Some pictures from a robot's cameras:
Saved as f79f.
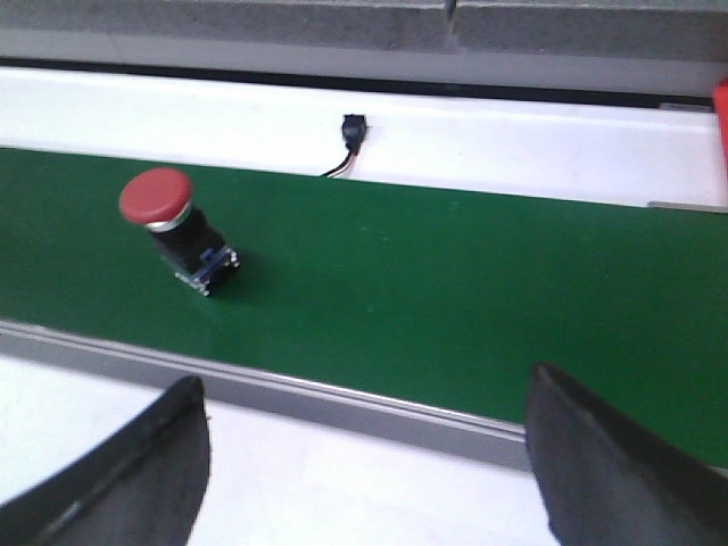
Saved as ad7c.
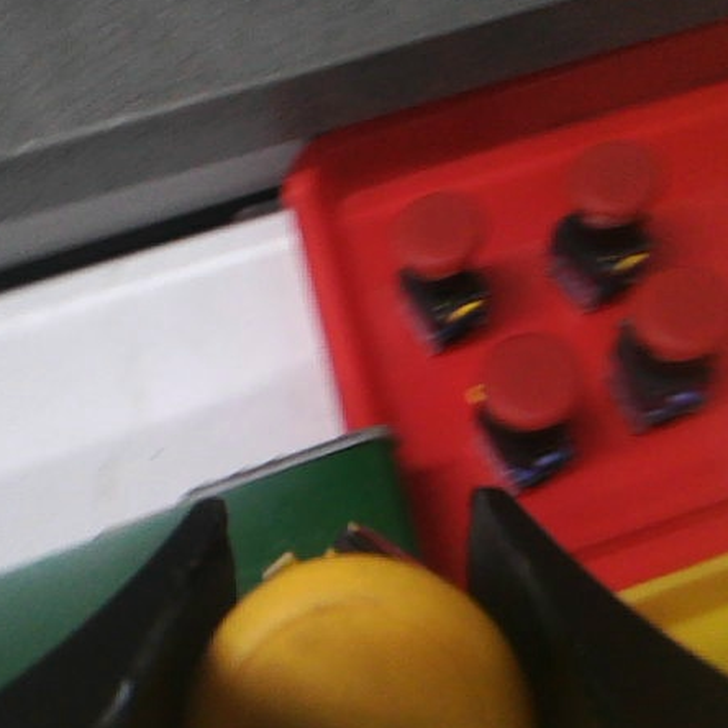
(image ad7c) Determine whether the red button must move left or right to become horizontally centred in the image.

left

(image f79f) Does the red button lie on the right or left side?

left

